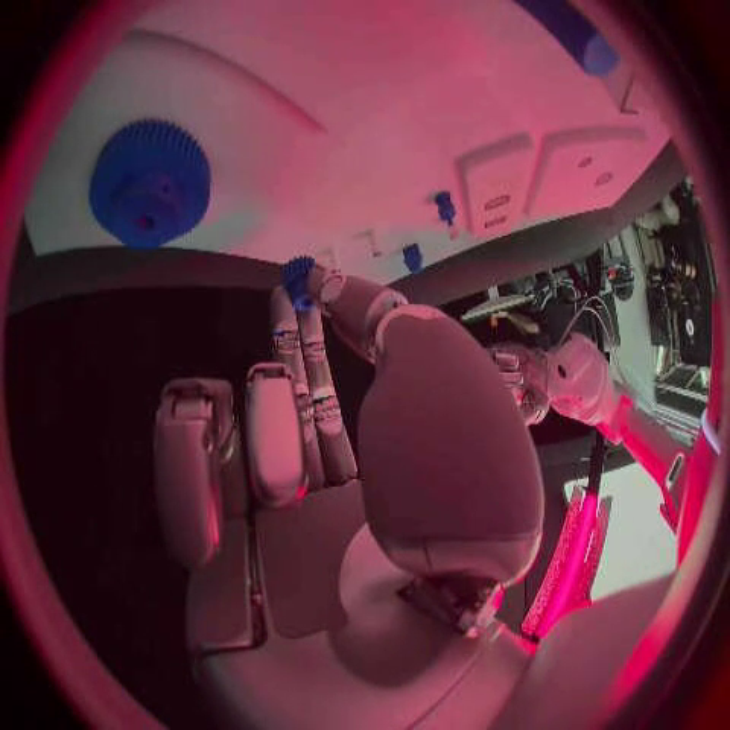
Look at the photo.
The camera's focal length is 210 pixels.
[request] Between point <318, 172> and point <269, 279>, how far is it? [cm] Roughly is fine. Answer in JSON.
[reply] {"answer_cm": 13}
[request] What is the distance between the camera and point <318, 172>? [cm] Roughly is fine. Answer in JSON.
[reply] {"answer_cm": 10}
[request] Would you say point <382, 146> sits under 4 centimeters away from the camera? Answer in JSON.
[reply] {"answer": false}
